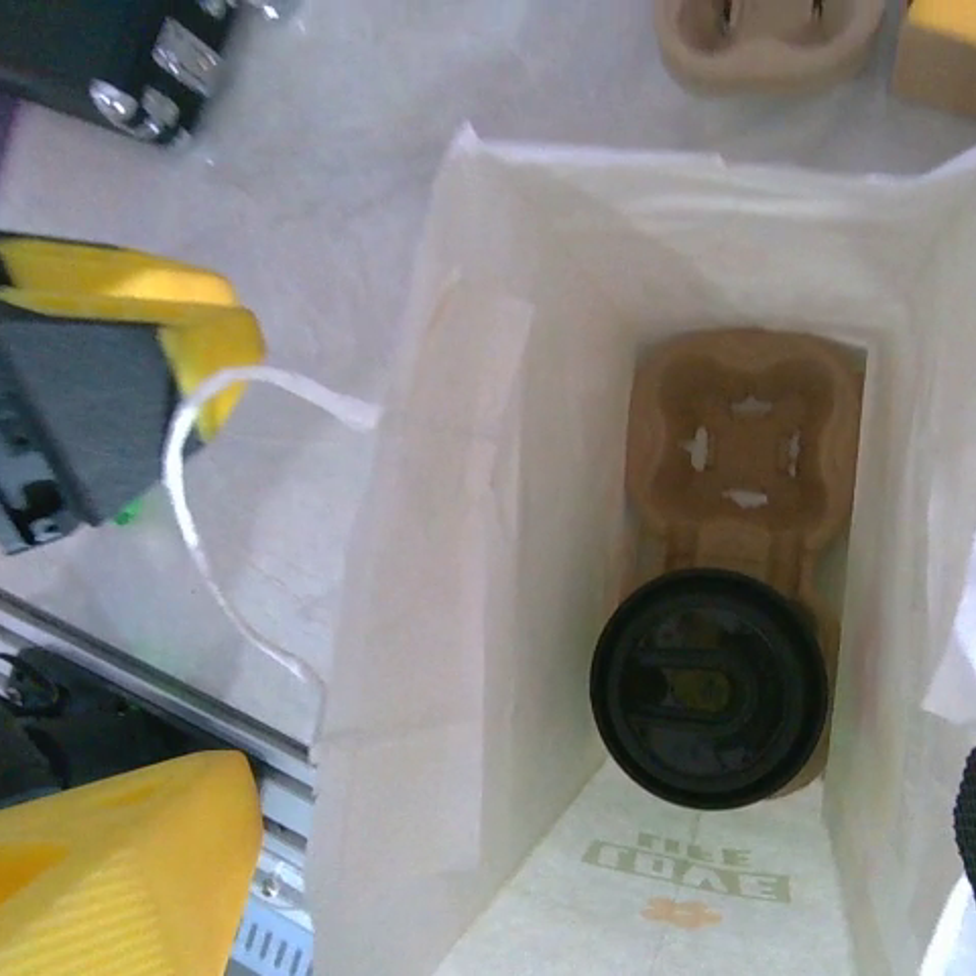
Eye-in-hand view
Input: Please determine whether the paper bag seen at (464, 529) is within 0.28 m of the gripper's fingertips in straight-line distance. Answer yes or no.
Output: Yes.
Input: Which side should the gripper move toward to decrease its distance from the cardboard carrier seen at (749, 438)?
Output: Right.
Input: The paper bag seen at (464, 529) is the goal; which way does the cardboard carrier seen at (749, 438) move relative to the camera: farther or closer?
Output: Closer.
